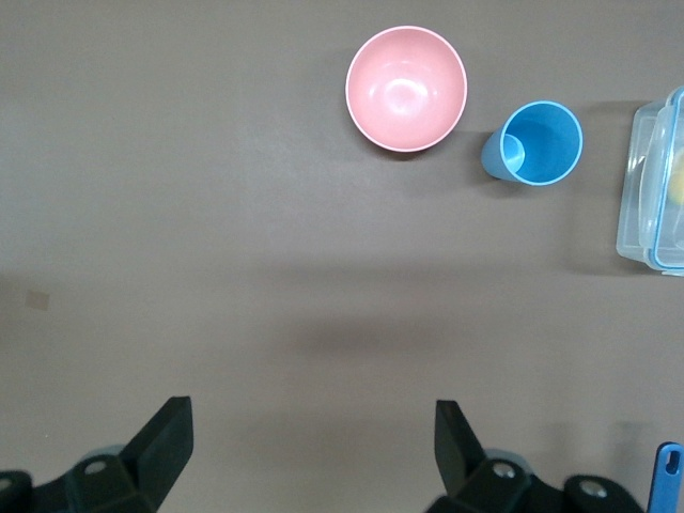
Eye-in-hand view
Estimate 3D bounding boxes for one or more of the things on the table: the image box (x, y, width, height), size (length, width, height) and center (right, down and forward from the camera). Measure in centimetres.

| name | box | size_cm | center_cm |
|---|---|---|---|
| blue plastic cup | [481, 100, 103, 86] | [8.5, 8.4, 10.6] | [20.3, -12.1, 46.9] |
| pink bowl | [345, 26, 122, 126] | [13.2, 13.0, 5.1] | [7.3, -19.2, 49.0] |

